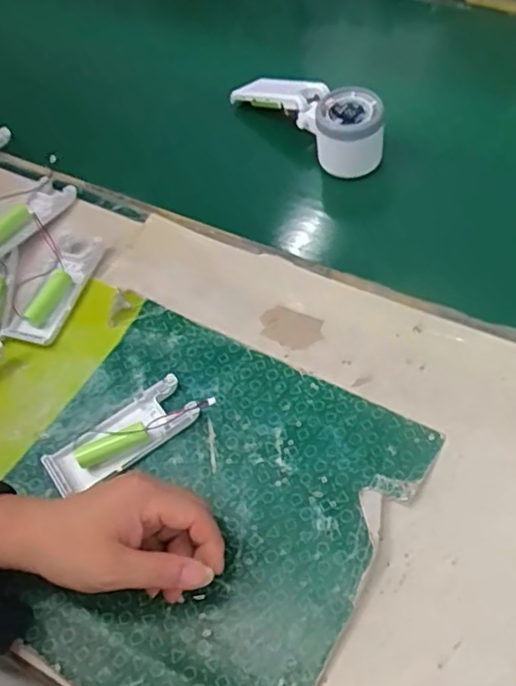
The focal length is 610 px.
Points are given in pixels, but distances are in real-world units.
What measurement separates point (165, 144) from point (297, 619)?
55.46 inches

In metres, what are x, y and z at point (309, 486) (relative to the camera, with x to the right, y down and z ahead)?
(0.034, 0.095, 0.394)

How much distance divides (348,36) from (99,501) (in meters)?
0.76

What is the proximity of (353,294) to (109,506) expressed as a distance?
0.25 m

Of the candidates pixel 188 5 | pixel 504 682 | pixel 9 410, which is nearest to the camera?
pixel 504 682

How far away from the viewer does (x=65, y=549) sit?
327 mm

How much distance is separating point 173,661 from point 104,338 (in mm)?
246

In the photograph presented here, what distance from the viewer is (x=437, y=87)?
2.742 feet

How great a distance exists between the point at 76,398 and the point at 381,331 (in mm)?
232

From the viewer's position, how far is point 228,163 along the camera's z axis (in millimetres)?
1534

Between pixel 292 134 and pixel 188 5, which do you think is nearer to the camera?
pixel 292 134

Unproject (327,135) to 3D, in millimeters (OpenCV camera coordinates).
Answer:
(63, -184, 566)

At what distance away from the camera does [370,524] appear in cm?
36.2

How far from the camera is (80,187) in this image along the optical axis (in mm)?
605

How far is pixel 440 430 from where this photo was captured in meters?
0.40

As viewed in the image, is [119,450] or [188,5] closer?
[119,450]

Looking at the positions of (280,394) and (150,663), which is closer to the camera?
(150,663)

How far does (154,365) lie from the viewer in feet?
1.54

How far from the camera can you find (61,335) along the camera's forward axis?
49.7cm

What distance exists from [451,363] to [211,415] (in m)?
0.17

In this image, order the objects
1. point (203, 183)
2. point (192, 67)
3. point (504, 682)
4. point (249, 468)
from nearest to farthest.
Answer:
point (504, 682) → point (249, 468) → point (192, 67) → point (203, 183)

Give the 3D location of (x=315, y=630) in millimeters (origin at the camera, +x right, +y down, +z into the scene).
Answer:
(33, 166, 338)

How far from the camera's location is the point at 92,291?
1.711ft
